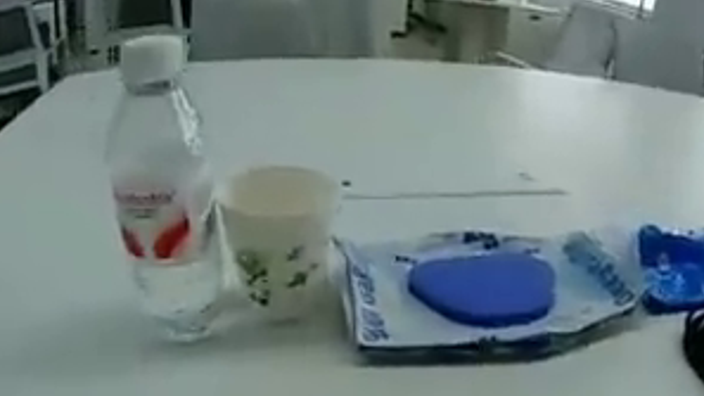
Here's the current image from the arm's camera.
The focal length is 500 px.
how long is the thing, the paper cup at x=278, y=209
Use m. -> 0.094
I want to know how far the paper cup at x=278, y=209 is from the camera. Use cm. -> 28.7
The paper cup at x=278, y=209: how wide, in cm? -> 5.9
